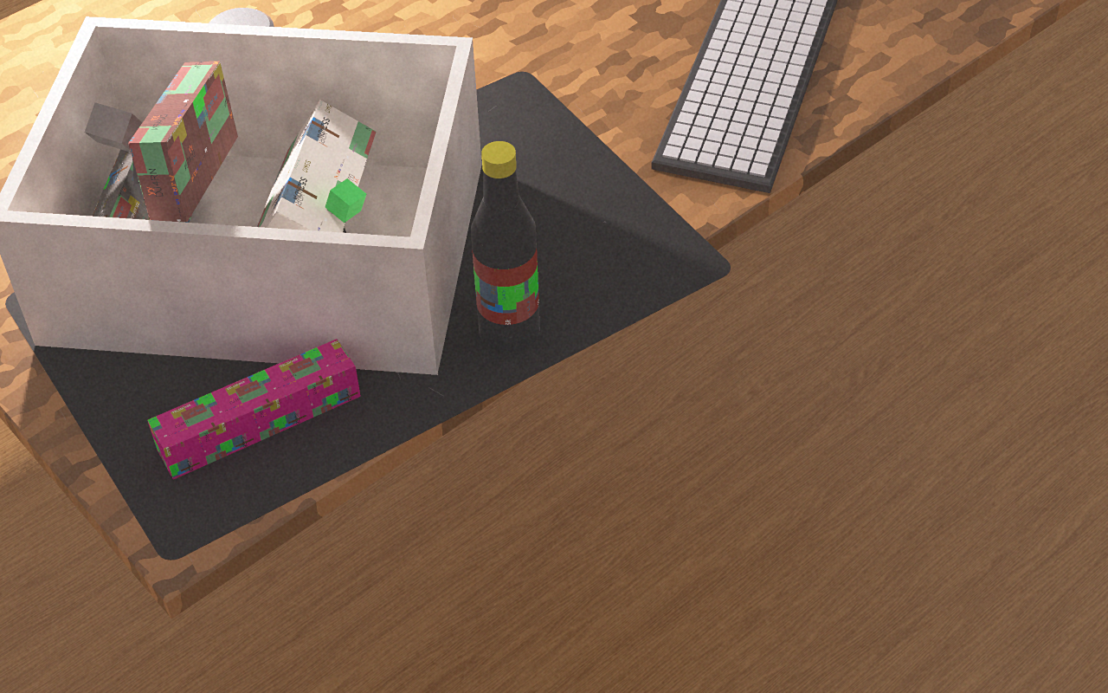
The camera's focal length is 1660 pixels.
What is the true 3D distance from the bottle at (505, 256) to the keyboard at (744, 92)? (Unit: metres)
0.46
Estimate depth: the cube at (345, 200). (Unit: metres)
1.56
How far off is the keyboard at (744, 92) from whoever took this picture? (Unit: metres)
1.83
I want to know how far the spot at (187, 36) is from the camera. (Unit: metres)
1.68
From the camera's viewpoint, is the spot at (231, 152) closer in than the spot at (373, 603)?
yes
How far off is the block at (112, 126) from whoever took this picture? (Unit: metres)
1.62
